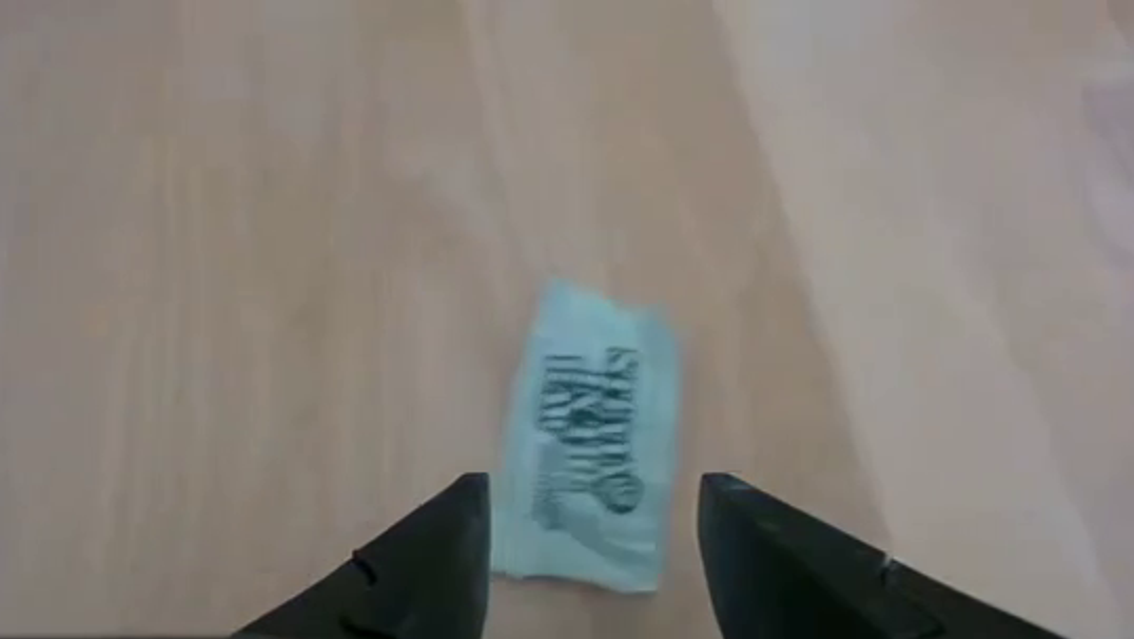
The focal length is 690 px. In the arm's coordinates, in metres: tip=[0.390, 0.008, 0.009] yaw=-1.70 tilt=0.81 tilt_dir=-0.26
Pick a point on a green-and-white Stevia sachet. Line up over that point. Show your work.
Green-and-white Stevia sachet: pixel (580, 458)
Going straight down, the gripper lands at: (573, 523)
Gap right in the picture ≈ 0.001 m
Gap up in the picture ≈ 0.012 m
Picture right, in the arm's axes = (cos(yaw), sin(yaw)) = (cos(-1.70), sin(-1.70)) = (-0.129, -0.992)
Picture up, in the arm's axes = (-sin(yaw), cos(yaw)) = (0.992, -0.129)
Move = gap right * picture right + gap up * picture up = 0.001 * (-0.129, -0.992) + 0.012 * (0.992, -0.129) = (0.012, -0.003) m
Target = tip + move = (0.390, 0.008) + (0.012, -0.003) = (0.402, 0.005) m
Distance to move = sqrt(0.012^2 + (-0.003)^2) = 0.012 m
Lined up already (within 0.02 m)? 0.012 < 0.02, so yes
